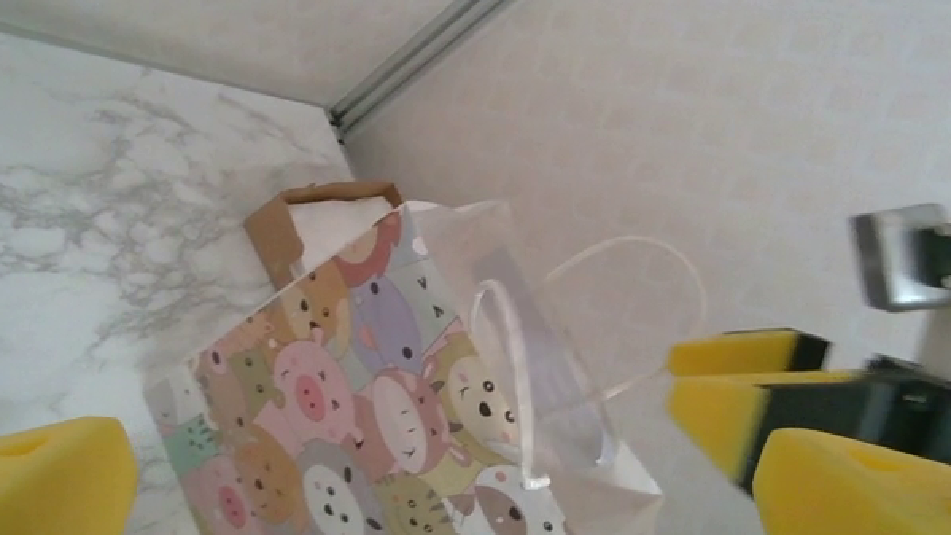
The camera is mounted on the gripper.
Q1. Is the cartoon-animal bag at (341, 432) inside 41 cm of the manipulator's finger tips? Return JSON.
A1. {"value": true}

